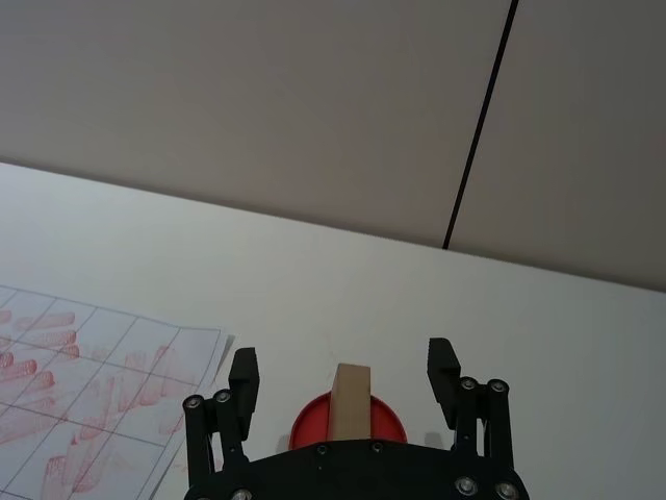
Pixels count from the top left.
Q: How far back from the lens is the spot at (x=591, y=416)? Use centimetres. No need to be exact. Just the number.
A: 25
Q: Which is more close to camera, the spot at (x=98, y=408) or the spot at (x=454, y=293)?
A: spot at (x=98, y=408)
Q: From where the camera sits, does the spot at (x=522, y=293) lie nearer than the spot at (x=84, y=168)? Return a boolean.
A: True
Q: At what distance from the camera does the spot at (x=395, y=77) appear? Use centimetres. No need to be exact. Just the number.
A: 29
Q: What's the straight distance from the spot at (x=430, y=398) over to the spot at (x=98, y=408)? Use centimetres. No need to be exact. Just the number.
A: 20
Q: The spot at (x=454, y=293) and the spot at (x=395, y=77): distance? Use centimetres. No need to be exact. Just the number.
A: 16
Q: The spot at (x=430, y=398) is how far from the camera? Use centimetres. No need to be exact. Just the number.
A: 25
